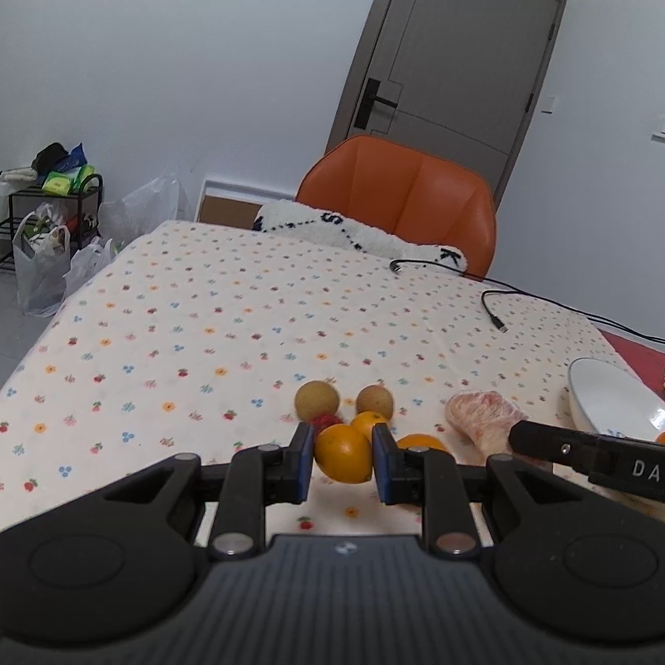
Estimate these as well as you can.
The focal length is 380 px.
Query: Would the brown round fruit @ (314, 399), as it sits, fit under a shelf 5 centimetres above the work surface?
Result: Yes
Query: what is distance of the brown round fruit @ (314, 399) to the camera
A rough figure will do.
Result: About 22 centimetres
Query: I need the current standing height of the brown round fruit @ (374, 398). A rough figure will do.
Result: About 2 centimetres
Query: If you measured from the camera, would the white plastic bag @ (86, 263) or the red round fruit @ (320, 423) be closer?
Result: The red round fruit
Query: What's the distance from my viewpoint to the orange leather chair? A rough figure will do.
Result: About 87 centimetres
